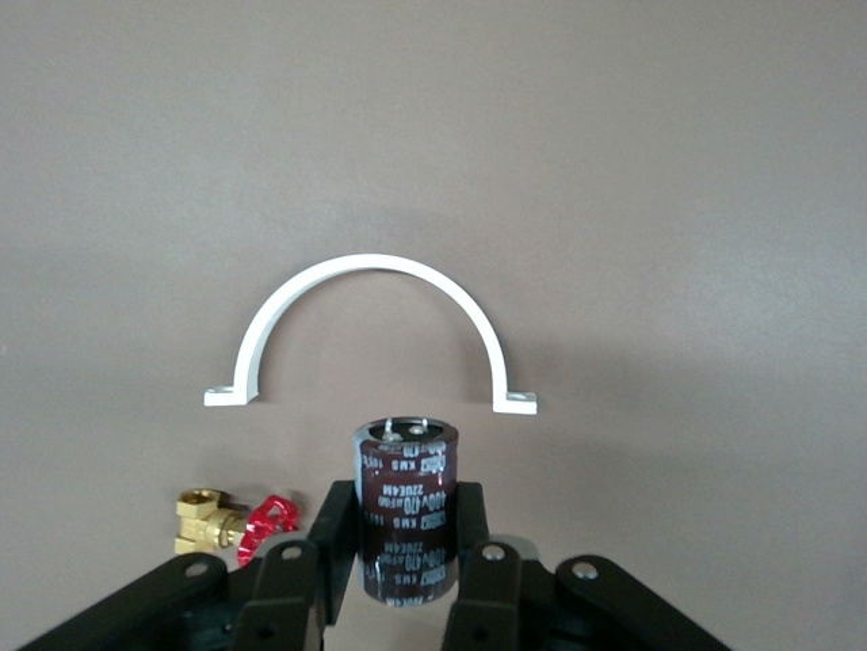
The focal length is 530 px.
Question: which direction does the white curved plastic clamp need to be dragged to reach the capacitor, right or left?
[A] right
[B] left
Answer: [A] right

Question: is the capacitor more than 0.04 metres across
[A] Yes
[B] No
Answer: [B] No

Question: To reach the white curved plastic clamp, which is stationary, would the capacitor move closer to the camera or farther from the camera?
[A] farther
[B] closer
Answer: [A] farther

